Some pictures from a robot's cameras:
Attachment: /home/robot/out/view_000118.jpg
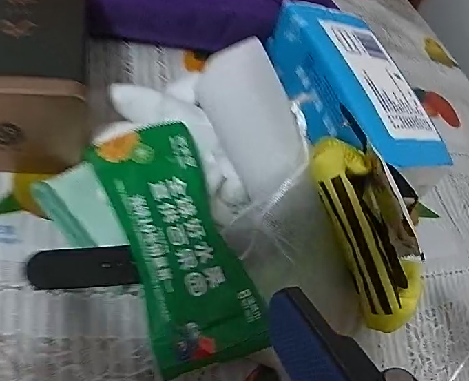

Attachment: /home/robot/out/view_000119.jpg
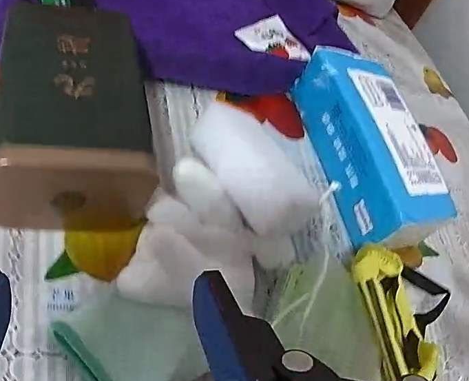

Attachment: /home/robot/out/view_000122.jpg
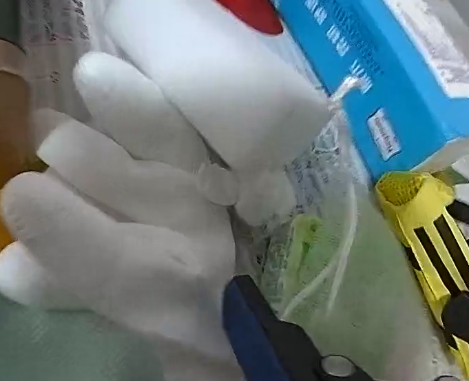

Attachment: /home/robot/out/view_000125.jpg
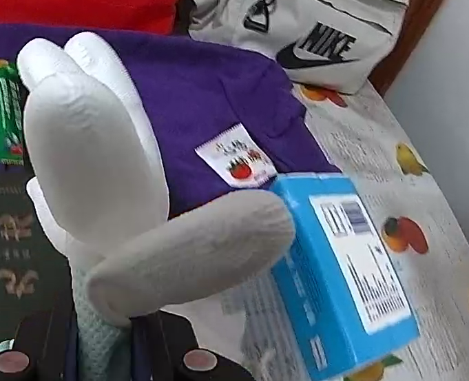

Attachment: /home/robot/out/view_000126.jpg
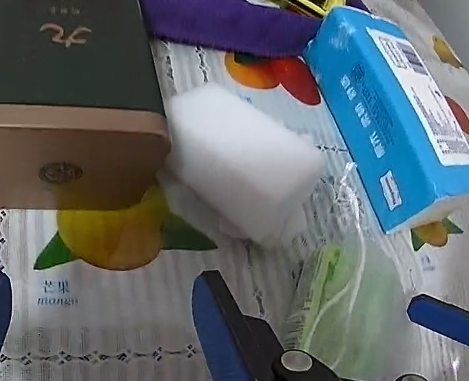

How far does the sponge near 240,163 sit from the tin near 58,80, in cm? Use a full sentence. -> The 3D distance between the tin near 58,80 and the sponge near 240,163 comes to 8.9 cm.
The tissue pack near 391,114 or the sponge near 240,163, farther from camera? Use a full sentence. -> Out of the tissue pack near 391,114 and the sponge near 240,163, the one further from the camera is the tissue pack.
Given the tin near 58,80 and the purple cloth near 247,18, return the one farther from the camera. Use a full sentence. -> For the tin near 58,80 versus the purple cloth near 247,18, the deeper object is the purple cloth.
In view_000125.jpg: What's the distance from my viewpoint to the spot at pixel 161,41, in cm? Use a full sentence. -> Relative to the camera, the spot at pixel 161,41 sits at a depth of 43.2 cm.
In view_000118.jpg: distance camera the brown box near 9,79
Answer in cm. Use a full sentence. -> The brown box near 9,79 lies at roughly 16.7 cm from the camera.
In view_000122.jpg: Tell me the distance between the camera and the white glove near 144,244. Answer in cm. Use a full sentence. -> Seen from the camera, the white glove near 144,244 lies at a depth of 10.4 cm.
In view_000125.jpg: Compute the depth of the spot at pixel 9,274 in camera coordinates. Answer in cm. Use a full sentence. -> From the lens, the spot at pixel 9,274 is about 18.2 cm away.
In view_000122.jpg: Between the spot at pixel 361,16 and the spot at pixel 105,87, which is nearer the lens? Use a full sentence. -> Of the spot at pixel 105,87 and the spot at pixel 361,16, the lower depth value goes to the spot at pixel 105,87.
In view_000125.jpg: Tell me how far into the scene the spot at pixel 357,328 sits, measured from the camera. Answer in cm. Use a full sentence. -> Looking through the camera, the spot at pixel 357,328 is about 27.7 cm away.
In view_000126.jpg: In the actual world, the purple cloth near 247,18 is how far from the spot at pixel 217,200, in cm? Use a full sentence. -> Going straight from the purple cloth near 247,18 to the spot at pixel 217,200 covers 13.9 cm.
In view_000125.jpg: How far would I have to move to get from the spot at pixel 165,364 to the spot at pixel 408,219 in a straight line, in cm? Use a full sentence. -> A string stretched from the spot at pixel 165,364 to the spot at pixel 408,219 would measure 47.9 cm.
